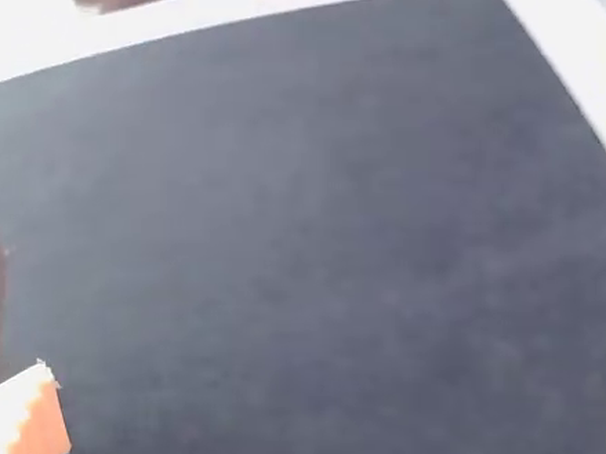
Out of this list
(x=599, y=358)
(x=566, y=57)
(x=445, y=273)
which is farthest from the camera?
(x=566, y=57)

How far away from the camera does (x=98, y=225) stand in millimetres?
622

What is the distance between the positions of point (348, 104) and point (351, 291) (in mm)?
246

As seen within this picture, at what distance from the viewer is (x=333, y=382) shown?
45.0 cm

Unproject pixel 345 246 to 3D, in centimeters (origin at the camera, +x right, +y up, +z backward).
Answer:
(3.0, -1.4, -54.4)

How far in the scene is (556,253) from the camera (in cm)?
50.1

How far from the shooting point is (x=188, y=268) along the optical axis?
0.56 m

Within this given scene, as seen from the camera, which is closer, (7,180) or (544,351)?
(544,351)

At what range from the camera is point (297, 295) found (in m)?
0.51

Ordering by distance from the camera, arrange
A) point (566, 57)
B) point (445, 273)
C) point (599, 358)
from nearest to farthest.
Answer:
point (599, 358), point (445, 273), point (566, 57)

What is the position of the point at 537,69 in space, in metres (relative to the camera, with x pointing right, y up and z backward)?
(0.226, 0.156, -0.697)

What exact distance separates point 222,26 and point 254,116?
238 millimetres

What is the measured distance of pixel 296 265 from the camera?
1.764 feet

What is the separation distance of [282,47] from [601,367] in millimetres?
527

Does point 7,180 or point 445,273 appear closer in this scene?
point 445,273

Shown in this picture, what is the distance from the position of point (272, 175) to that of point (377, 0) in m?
0.36

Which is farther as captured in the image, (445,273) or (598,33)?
(598,33)

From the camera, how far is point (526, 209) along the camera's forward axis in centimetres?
54.1

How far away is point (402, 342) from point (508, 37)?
42.8cm

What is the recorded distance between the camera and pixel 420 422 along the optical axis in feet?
1.36

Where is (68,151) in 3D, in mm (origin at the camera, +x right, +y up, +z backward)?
(-237, 79, -732)

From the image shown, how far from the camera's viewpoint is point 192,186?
2.090 ft

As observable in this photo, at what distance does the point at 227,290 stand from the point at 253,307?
2.7 centimetres
